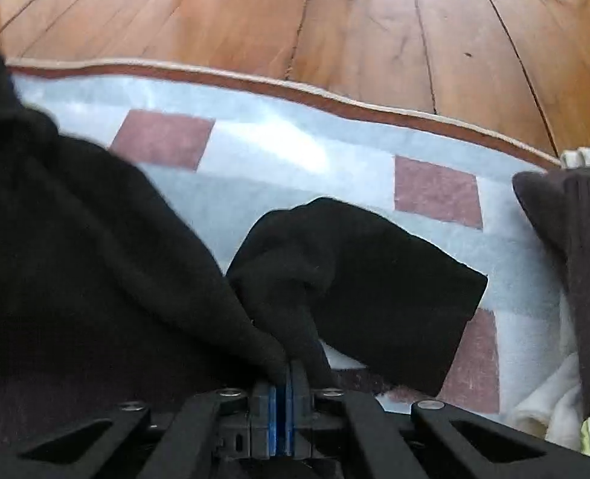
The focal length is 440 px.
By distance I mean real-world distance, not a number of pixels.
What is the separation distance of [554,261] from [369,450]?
312 millimetres

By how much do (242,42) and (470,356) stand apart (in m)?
0.37

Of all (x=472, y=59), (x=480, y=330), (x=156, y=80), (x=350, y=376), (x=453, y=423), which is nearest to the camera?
(x=453, y=423)

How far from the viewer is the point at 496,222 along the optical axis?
1.079 ft

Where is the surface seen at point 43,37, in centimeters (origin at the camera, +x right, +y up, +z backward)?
(-28.4, 23.8, -42.0)

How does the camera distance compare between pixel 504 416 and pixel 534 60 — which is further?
pixel 534 60

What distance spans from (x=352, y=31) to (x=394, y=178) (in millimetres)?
239

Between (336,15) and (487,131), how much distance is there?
0.24 m

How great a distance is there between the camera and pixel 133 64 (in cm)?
39.4

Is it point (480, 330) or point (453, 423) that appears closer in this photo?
point (453, 423)

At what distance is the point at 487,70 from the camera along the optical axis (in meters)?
0.48

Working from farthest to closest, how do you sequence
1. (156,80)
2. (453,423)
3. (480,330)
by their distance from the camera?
(156,80), (480,330), (453,423)

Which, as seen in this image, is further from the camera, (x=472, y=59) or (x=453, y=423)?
(x=472, y=59)

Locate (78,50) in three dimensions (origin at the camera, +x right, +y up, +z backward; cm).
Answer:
(-22.6, 20.5, -40.8)

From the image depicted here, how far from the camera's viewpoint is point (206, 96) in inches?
14.71

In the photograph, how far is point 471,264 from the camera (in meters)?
0.30

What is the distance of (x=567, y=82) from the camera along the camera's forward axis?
51.5 cm

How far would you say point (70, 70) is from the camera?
1.247 ft

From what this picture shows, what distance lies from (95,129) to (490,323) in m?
0.33

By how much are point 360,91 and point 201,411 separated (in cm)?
37.5

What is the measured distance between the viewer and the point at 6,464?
0.06 meters

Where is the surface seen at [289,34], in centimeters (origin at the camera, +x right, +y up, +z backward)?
(-0.4, 22.4, -45.7)

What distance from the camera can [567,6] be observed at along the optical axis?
0.74m
